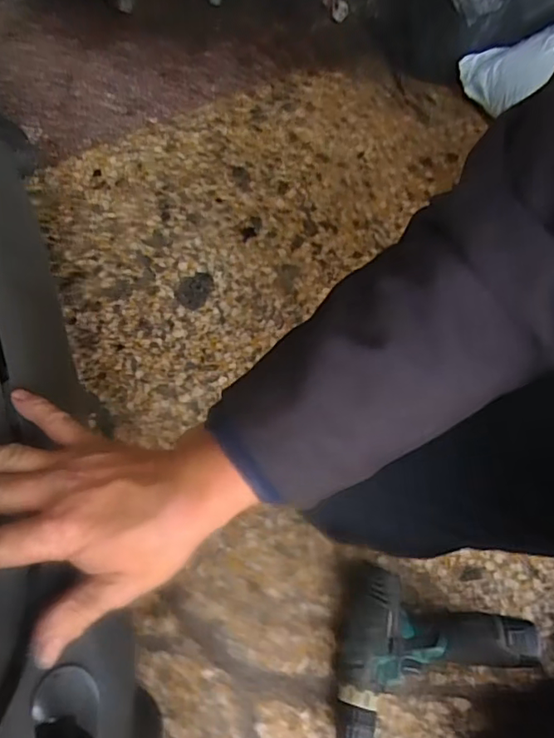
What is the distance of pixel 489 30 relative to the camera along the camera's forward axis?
3.150 ft

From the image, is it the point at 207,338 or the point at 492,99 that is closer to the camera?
the point at 207,338

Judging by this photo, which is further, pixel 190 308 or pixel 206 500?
pixel 190 308

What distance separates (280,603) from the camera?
2.144 feet

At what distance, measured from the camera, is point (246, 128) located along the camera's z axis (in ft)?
3.204

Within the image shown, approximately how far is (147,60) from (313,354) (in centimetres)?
95.0

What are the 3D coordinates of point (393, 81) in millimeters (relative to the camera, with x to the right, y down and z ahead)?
(190, -494, 1029)

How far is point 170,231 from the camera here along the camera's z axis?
34.03 inches

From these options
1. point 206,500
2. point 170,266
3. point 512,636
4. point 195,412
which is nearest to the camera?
point 206,500

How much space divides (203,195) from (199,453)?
687 mm

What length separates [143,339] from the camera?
78.2 cm

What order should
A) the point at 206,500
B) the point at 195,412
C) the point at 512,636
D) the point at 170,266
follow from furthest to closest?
the point at 170,266 > the point at 195,412 > the point at 512,636 > the point at 206,500

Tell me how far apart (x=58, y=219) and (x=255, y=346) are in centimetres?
39.0

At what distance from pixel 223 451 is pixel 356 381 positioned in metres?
0.080

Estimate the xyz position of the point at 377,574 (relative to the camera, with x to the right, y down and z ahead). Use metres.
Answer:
(0.109, 0.236, 0.638)

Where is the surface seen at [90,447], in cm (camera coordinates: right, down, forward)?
(-11.1, 4.7, 31.1)

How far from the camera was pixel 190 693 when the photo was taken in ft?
1.976

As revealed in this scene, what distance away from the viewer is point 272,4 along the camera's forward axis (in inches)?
43.95

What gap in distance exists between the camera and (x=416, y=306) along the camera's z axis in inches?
11.63

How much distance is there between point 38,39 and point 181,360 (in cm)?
73.6

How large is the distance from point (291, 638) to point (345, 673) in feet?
0.252

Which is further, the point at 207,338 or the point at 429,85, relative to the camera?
the point at 429,85

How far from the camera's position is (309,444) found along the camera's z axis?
295 mm
